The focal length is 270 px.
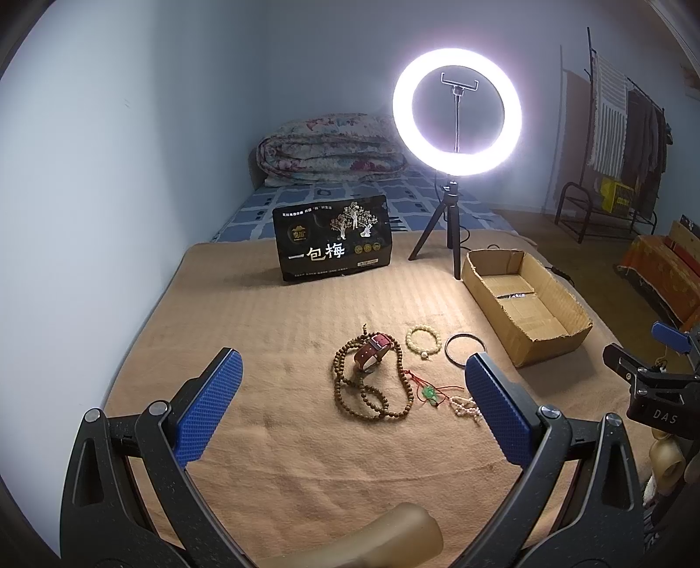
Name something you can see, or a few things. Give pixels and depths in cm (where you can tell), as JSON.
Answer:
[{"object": "folded quilt", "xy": [328, 149], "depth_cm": 114.0}, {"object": "black bangle", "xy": [465, 350]}, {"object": "tripod", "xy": [453, 211], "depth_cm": 52.9}, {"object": "red-strap watch", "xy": [372, 350], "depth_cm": 33.4}, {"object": "long brown bead necklace", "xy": [346, 389]}, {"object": "black snack bag", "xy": [335, 238], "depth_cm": 53.4}]

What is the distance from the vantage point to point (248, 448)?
261mm

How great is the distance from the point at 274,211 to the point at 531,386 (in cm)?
53.5

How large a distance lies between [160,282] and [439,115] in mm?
694

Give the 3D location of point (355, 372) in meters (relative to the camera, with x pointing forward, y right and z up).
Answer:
(0.363, 0.008, -0.136)

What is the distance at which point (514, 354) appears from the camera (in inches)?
13.58

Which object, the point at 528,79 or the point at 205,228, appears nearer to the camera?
the point at 205,228

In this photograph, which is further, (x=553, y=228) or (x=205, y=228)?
(x=553, y=228)

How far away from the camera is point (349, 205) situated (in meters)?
0.52

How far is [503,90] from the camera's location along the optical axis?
358 mm

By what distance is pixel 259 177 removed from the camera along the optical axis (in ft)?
4.12

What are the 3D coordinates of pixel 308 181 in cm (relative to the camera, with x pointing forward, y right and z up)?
(120.6, -19.7, 44.1)

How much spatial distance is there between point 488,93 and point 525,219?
1775 mm

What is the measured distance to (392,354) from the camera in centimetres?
38.9

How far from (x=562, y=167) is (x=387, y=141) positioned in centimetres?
174.7

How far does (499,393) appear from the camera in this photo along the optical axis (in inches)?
3.01

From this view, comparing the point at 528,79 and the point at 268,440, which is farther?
the point at 528,79

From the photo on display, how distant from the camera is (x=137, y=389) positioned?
30.4cm
